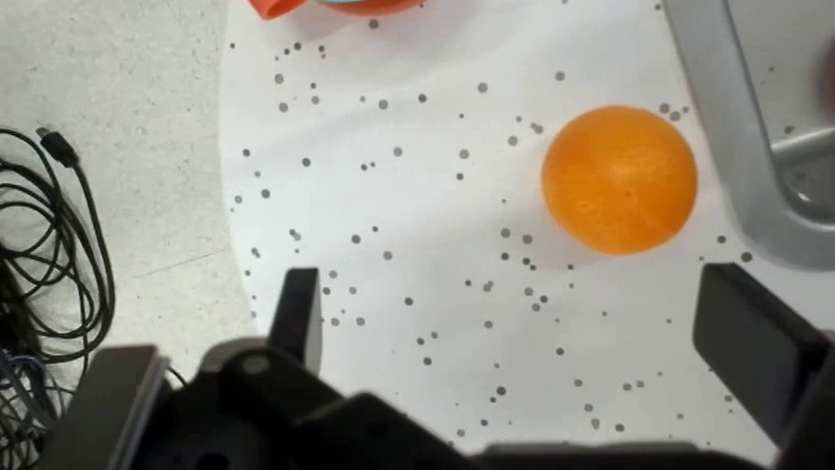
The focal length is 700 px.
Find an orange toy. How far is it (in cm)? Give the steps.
Pixel: (619, 179)
Opposite edges: (554, 140), (687, 219)
Size in pixels = √((687 - 554)² + (219 - 140)²) = 155 px
Real size ≈ 4.2 cm
Depth = focal length · real size / size in pixels = 700 · 4.2 / 155 = 19.0 cm
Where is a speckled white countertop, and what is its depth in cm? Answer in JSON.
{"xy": [404, 204], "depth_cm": 24.1}
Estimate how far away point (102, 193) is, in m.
0.90
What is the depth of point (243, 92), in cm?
24.2
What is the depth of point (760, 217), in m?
0.21
